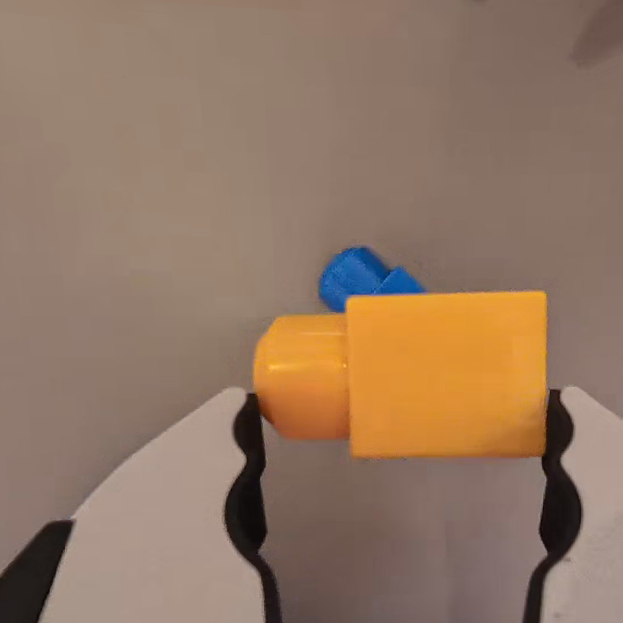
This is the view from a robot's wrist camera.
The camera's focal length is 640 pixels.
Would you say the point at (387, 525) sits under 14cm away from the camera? No.
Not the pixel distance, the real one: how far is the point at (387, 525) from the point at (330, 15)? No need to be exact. Approximately 21cm.
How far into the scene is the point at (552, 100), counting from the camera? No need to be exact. Approximately 26cm.
